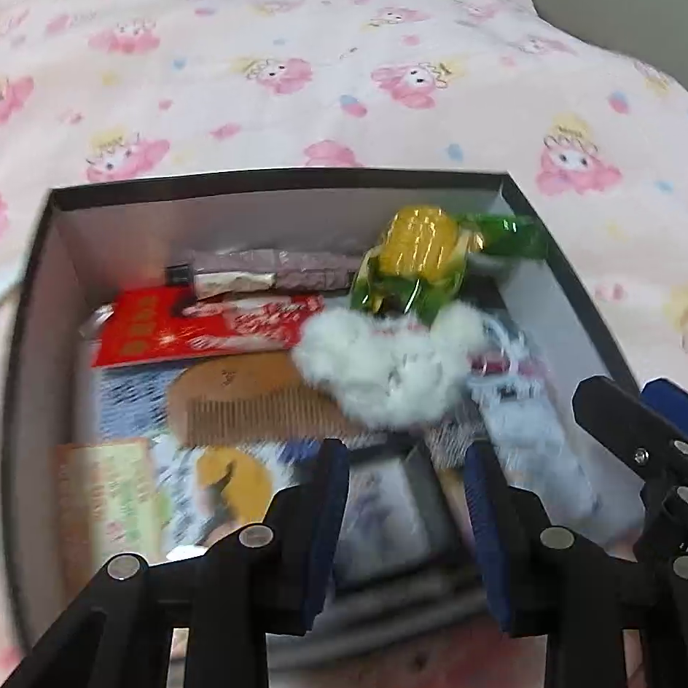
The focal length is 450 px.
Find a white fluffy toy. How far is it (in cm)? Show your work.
Location: (391, 360)
Opposite edges: (297, 370), (472, 364)
Apparent size = √((472 - 297)² + (370 - 364)²) = 175 px
Physical size ≈ 8.6 cm
Depth = focal length · physical size / apparent size = 450 · 8.6 / 175 = 22.1 cm
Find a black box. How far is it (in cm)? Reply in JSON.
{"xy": [289, 179], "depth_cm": 22.9}
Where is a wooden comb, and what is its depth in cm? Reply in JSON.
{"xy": [253, 404], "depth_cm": 21.4}
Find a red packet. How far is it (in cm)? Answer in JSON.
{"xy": [187, 331], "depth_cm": 23.1}
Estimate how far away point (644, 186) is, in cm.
35.0
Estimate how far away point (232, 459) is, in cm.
20.0
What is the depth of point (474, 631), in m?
0.172
